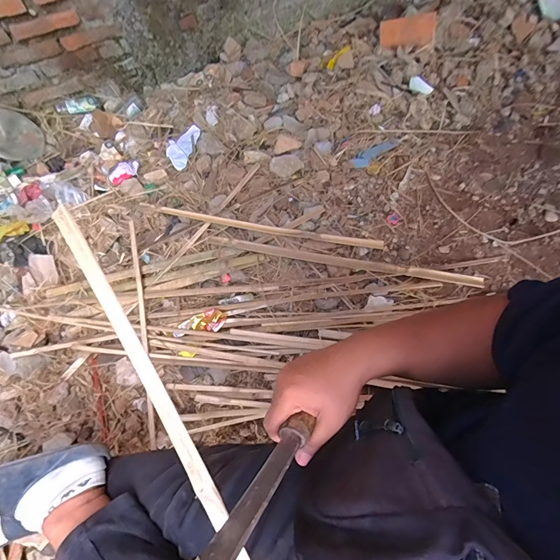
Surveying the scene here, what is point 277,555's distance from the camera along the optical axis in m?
0.44

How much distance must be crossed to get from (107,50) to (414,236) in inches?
49.38

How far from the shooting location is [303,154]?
43.54 inches

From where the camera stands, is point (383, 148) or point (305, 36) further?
point (305, 36)

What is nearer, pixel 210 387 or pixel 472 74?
pixel 210 387

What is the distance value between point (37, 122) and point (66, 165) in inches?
9.14

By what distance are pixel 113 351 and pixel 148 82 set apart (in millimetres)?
1089

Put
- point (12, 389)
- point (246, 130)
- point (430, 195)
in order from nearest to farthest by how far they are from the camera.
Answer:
point (12, 389)
point (430, 195)
point (246, 130)

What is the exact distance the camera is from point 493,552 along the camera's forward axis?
0.21 meters

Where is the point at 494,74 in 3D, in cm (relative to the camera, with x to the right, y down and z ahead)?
(79.5, -76.2, 126.9)

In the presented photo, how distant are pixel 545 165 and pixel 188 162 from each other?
111.5cm

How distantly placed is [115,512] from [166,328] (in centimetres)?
43.8

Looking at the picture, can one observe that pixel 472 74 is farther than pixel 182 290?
Yes

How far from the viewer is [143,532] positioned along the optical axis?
1.684 feet

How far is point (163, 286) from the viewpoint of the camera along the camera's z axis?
0.94 metres

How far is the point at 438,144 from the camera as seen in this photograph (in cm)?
113.6

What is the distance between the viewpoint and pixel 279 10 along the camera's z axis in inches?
55.40

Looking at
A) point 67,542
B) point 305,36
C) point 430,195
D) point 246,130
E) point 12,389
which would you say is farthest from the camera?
point 305,36

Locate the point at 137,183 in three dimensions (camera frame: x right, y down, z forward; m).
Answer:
(-0.465, -0.316, 1.113)

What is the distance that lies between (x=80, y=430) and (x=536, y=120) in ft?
5.32

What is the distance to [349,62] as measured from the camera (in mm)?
1312

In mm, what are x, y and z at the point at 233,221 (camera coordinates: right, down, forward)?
(-136, -170, 998)

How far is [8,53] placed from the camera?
115.4 centimetres
